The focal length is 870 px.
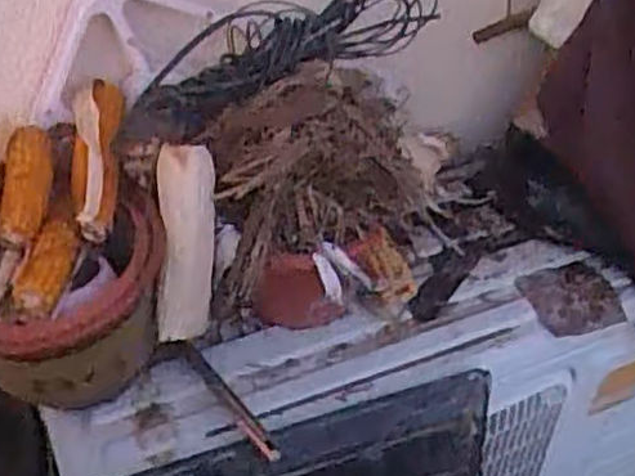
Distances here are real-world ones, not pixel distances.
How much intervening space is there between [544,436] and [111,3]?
1.985 feet

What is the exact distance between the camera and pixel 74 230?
0.69 meters

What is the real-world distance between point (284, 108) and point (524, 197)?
0.34 meters

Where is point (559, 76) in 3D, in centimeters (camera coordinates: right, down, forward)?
(24.2, -16.2, 87.4)

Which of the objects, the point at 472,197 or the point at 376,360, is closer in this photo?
the point at 376,360

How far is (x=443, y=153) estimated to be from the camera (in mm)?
916

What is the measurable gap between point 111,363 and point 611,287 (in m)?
0.47

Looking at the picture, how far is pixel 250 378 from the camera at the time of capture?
767 millimetres

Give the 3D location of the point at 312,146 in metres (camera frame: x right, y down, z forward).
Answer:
(-0.004, -0.071, 0.666)

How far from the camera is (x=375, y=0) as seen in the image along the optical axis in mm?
780

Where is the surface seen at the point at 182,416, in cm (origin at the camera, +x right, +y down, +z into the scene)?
(-11.5, 15.2, 73.9)

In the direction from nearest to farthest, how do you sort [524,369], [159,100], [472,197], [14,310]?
[14,310] < [159,100] < [524,369] < [472,197]

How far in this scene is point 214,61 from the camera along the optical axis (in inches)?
30.66

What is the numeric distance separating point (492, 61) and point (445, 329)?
1.004ft

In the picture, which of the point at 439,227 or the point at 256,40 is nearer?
the point at 256,40

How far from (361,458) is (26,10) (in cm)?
48.9

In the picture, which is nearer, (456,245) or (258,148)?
(258,148)

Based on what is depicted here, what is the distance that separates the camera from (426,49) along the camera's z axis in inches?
36.54

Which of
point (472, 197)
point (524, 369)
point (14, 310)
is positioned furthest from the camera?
point (472, 197)

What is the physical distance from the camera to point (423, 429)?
73.9 centimetres

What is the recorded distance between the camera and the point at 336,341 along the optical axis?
794 mm

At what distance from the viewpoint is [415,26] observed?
815 mm

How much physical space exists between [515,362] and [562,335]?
0.05m
